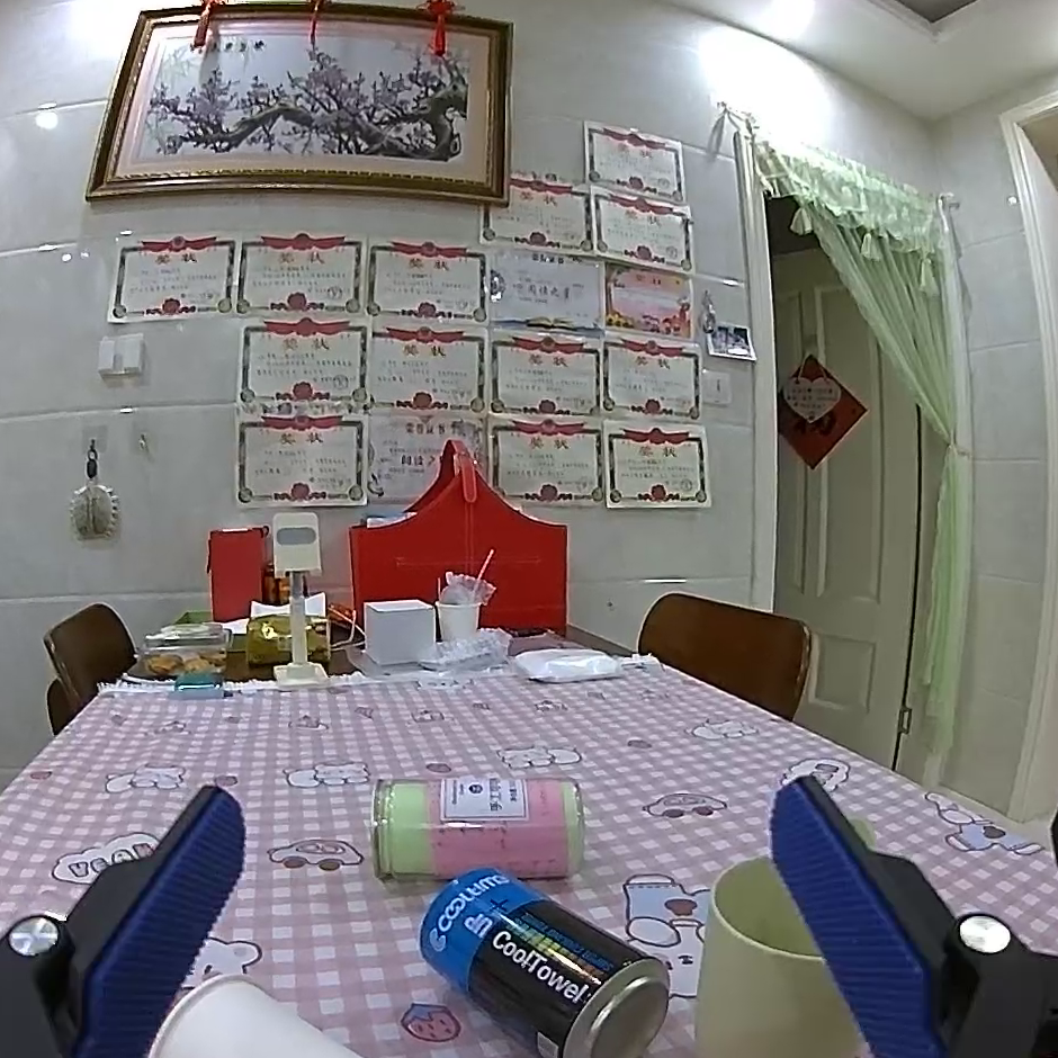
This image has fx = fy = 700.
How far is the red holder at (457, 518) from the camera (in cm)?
136.6
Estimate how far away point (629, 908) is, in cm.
40.4
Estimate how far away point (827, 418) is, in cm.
234.2
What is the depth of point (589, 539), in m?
1.61
